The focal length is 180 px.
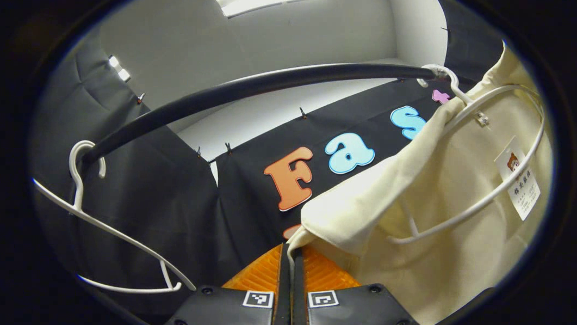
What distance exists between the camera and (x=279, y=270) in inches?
3.57

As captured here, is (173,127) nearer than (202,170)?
No

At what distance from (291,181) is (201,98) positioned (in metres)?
0.765

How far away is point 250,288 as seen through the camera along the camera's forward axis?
71 millimetres

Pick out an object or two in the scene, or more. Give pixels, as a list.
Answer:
- shirt (451, 226)

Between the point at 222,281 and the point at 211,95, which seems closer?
the point at 211,95

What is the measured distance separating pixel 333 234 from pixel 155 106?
2.066 m

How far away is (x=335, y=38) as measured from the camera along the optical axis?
138.8cm

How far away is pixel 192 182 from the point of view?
773 mm

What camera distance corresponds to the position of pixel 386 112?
76.4 cm

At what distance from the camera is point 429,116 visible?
618mm

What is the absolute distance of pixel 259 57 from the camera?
1417 millimetres

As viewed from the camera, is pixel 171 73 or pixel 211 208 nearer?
pixel 211 208

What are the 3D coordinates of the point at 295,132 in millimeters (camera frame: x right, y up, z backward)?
(41, 199, -1006)

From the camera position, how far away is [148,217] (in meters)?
0.416

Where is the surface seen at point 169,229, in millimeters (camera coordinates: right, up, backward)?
(-445, -281, -494)

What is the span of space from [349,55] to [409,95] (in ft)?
4.538

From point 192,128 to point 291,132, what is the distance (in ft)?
4.515
